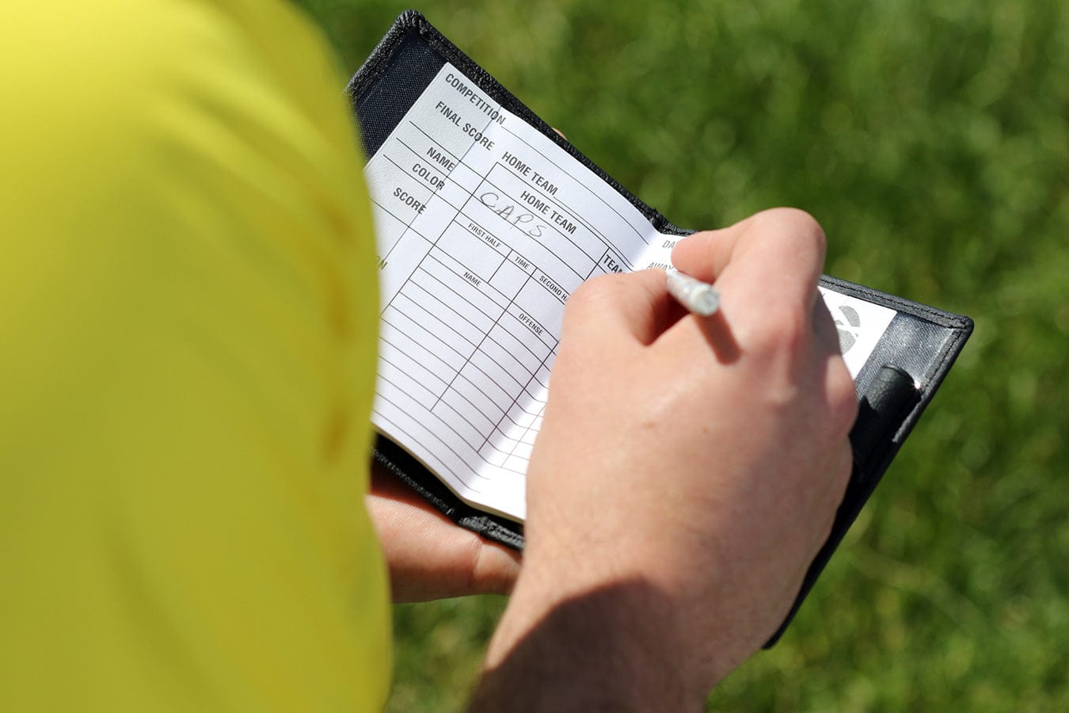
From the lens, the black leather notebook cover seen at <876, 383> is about 14.0 inches away.
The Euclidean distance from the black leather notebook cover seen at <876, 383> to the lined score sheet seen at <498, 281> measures 3.8 inches.
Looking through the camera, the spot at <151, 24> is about 8.6 inches away.
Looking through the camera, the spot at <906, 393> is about 14.0 inches away.
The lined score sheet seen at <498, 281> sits 14.8 inches from the camera.
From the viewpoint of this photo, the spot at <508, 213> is 14.9 inches away.
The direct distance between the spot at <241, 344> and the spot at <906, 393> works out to 7.5 inches.
